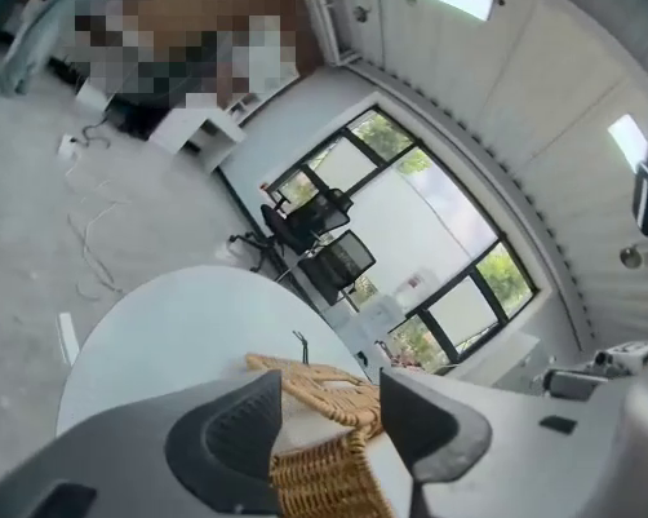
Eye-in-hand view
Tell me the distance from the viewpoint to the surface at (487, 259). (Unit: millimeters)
2117 mm.
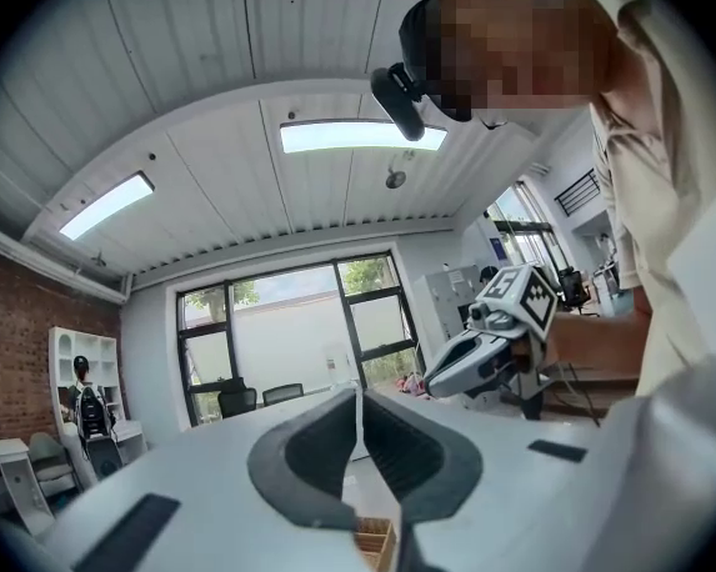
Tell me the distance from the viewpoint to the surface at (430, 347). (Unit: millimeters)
2401 mm.
